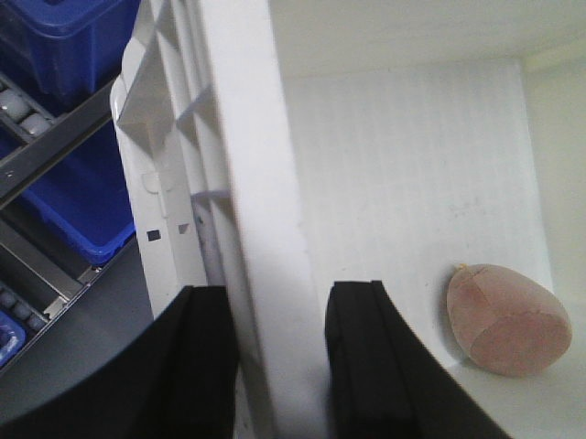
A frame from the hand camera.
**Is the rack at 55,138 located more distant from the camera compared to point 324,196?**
yes

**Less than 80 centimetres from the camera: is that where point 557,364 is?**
yes

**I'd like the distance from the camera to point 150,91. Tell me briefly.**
Looks like 21.3 centimetres.

